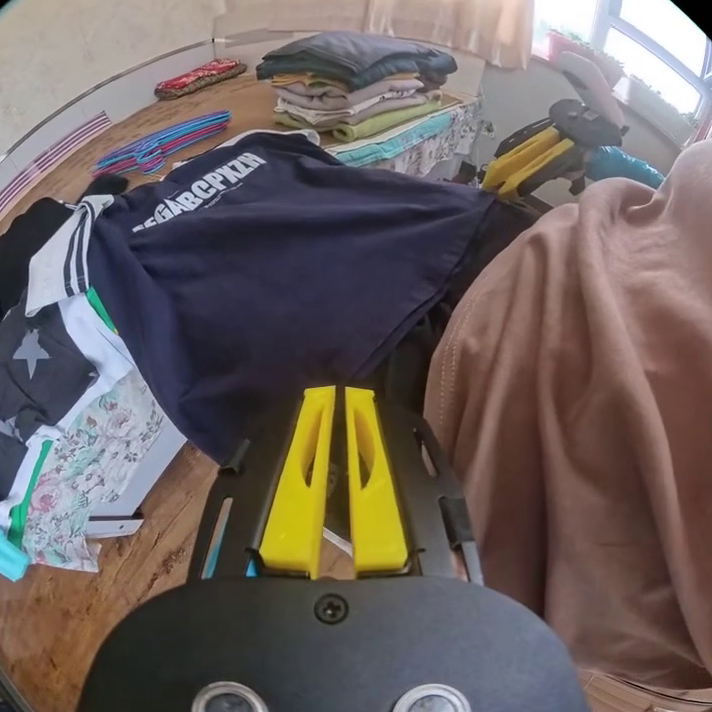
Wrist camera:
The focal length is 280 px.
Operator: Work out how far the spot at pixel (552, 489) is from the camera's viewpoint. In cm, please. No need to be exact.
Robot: 10 cm
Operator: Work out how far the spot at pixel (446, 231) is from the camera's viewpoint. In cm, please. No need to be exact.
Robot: 29 cm
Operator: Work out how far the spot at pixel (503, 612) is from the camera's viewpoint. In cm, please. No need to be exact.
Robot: 4 cm
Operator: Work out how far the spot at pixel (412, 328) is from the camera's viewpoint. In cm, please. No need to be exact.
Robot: 22 cm
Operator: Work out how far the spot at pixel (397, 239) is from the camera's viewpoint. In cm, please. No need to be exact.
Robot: 30 cm
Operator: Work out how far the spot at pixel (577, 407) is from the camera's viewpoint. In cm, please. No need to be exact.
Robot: 10 cm
